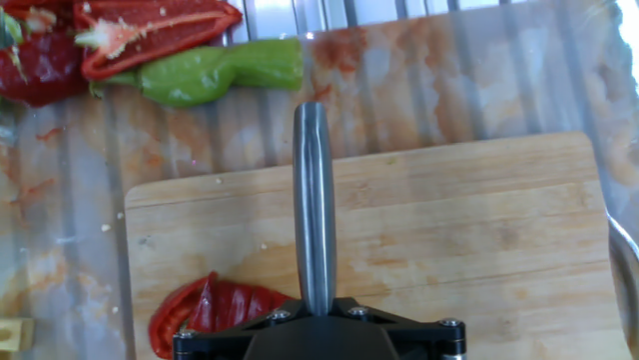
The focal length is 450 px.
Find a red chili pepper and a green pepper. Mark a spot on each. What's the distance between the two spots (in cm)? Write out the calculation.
Red chili pepper: at (143, 30), depth ≈ 33.1 cm
Green pepper: at (187, 79), depth ≈ 33.0 cm
Difference across the image ≈ 4.8 cm
Depth difference = 33.1 - 33.0 = 0.1 cm
Distance = √(difference across the image² + depth difference²) = √(4.8² + 0.1²) = 4.8 cm
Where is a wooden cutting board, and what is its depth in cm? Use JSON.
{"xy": [473, 225], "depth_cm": 31.7}
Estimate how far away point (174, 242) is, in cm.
32.5
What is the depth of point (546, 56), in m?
0.346
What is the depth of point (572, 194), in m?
0.316
